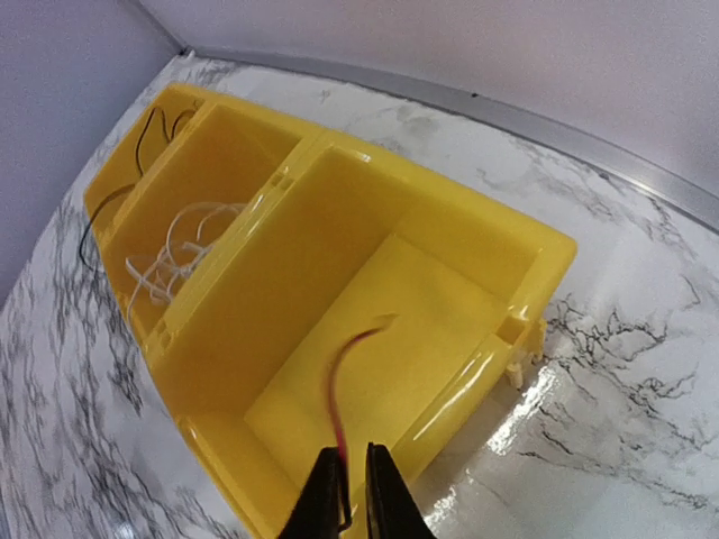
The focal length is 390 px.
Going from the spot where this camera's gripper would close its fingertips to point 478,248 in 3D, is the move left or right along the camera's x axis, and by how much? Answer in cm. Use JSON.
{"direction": "right", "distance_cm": 4.7}

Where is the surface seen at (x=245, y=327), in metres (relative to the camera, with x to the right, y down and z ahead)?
(-0.051, 0.030, 0.184)

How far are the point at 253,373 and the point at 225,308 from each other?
5.3cm

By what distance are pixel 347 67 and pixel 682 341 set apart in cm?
34.3

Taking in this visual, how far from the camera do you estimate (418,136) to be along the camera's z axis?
25.1 cm

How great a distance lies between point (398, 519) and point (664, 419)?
0.147 meters

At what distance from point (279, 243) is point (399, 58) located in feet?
0.666

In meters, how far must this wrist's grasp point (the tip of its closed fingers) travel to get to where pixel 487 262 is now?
0.092

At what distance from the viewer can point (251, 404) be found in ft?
0.706

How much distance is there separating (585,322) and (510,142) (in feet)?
0.391

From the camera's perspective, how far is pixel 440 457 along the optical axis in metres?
0.164

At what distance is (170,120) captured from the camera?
322 millimetres

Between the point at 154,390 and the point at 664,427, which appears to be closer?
the point at 664,427

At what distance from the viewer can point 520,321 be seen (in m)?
0.102

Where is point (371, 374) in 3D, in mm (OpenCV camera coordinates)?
(11, 56, 195)

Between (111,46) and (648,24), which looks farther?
(111,46)

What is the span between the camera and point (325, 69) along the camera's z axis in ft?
1.161

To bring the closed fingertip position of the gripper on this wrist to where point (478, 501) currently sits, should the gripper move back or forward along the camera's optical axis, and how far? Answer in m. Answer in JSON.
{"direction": "forward", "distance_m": 0.054}

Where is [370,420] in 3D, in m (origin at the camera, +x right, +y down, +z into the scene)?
(0.010, 0.077, 0.185)

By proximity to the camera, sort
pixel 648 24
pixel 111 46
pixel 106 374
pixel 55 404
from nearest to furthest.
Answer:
pixel 648 24
pixel 106 374
pixel 55 404
pixel 111 46

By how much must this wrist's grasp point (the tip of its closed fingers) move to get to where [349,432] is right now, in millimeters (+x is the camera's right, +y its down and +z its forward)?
(-1, 33, 92)

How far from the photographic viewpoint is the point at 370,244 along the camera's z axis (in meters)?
0.218

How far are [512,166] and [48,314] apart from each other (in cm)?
56.4

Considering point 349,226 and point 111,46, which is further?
point 111,46

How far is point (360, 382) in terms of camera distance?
19.5 cm

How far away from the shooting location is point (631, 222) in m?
0.165

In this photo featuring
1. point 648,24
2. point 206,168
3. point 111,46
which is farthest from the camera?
point 111,46
